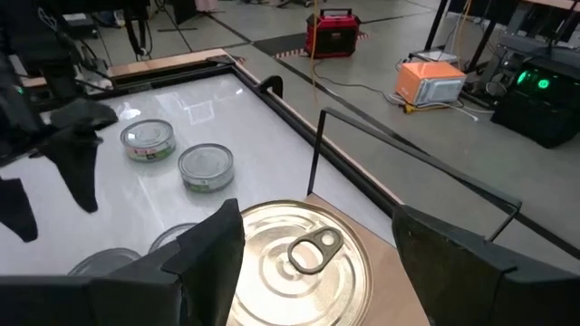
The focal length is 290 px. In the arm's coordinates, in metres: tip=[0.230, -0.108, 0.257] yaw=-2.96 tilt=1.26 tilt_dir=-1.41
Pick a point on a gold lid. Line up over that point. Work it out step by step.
Gold lid: pixel (304, 261)
Where the gripper would land: (309, 284)
Gap right in the picture ≈ -0.003 m
Gap up in the picture ≈ 0.013 m
Picture right, in the arm's axes = (cos(yaw), sin(yaw)) = (cos(-2.96), sin(-2.96)) = (-0.984, -0.181)
Picture up, in the arm's axes = (-sin(yaw), cos(yaw)) = (0.181, -0.984)
Move = gap right × picture right + gap up × picture up = -0.003 × (-0.984, -0.181) + 0.013 × (0.181, -0.984) = (0.005, -0.012) m
Target = tip + move = (0.230, -0.108) + (0.005, -0.012) = (0.235, -0.120) m
Distance to move = √(0.005² + (-0.012)²) = 0.013 m
Already lined up (within 0.02 m)? 0.013 < 0.02, so yes
